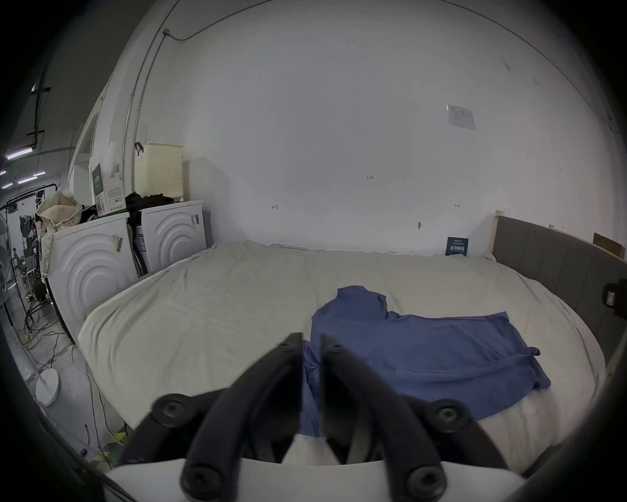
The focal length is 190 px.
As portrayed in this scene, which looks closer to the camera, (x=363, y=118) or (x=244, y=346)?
(x=244, y=346)

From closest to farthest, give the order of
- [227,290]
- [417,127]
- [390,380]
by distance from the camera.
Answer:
[390,380], [227,290], [417,127]

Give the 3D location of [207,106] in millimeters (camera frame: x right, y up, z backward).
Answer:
(-930, 1266, -1158)

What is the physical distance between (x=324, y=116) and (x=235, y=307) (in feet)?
3.929

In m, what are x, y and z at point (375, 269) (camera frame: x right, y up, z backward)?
(0.283, -0.086, -0.830)

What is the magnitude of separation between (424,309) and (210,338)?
615 mm

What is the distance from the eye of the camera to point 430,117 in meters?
0.859

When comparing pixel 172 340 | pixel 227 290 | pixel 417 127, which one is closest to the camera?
pixel 172 340

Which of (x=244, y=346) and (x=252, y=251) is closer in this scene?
(x=244, y=346)

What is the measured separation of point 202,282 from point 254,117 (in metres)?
1.192

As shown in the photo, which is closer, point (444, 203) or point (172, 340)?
point (172, 340)

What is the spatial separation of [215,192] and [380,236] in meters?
1.310

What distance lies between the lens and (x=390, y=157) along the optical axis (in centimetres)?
101.3

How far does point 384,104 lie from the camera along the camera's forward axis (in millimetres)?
908

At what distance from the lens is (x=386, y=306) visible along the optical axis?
540 mm

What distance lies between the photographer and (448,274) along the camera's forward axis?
2.397 feet

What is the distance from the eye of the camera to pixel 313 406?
24.8cm

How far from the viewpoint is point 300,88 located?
985 mm

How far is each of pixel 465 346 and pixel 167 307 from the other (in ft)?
2.911

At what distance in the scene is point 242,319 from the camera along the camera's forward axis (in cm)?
47.7

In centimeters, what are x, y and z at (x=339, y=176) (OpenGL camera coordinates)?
(16.4, 47.3, -112.1)

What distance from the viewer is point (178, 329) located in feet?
1.326

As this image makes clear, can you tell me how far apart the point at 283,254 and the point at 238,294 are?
0.466 m
